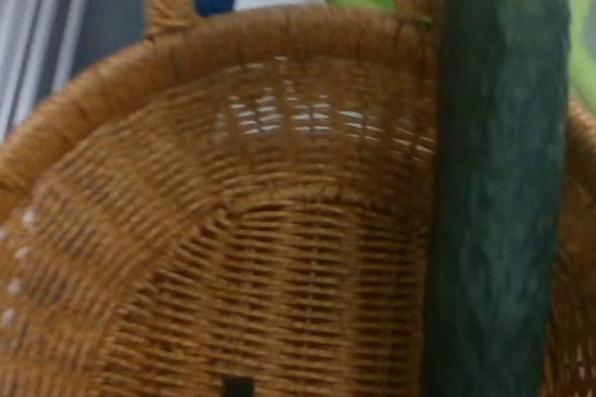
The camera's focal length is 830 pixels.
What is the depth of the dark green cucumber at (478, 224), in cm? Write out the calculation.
True size ~ 3.5 cm
Edges: (432, 222), (554, 229)
Size in the image = sqrt((554 - 432)**2 + (229 - 222)**2) = 122 px
Depth = focal length * true size / size in the image = 830 * 3.5 / 122 = 23.8 cm
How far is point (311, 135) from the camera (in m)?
0.345
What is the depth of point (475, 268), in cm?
23.8
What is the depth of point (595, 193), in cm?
26.7
